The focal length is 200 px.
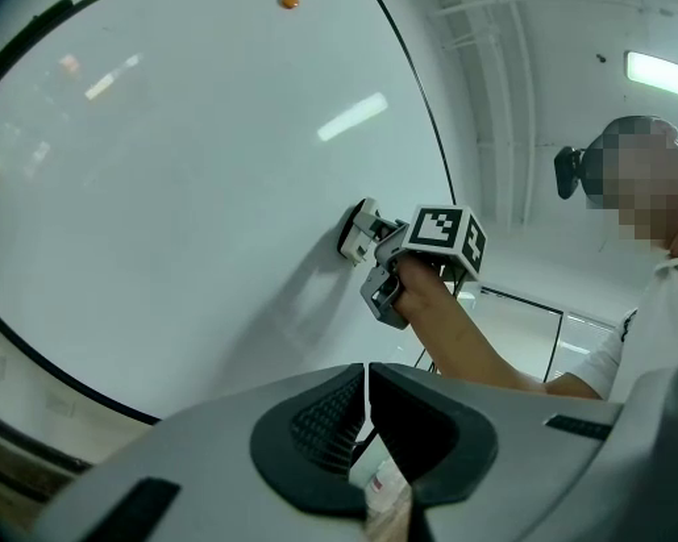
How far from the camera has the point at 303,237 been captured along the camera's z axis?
30.7 cm

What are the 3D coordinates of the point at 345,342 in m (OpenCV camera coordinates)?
(0.012, 0.157, 0.421)

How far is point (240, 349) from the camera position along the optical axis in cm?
27.9

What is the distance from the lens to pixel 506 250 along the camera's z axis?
1.88 meters

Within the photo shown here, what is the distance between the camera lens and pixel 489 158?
1.68 meters

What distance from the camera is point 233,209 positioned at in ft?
0.78

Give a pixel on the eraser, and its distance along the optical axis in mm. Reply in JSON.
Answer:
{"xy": [358, 229], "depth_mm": 323}

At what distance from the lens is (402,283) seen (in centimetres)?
24.2

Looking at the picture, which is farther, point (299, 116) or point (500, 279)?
point (500, 279)

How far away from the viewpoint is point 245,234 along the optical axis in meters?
0.25

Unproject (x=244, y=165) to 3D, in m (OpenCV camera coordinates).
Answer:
(-0.124, -0.134, 0.229)

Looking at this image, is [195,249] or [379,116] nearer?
[195,249]

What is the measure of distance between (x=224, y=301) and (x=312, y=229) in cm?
16.7

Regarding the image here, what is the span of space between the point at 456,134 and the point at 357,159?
64.13 inches

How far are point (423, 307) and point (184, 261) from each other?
294mm

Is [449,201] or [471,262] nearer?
[471,262]

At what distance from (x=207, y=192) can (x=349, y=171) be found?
0.746 ft

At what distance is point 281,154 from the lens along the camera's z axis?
25.3 centimetres
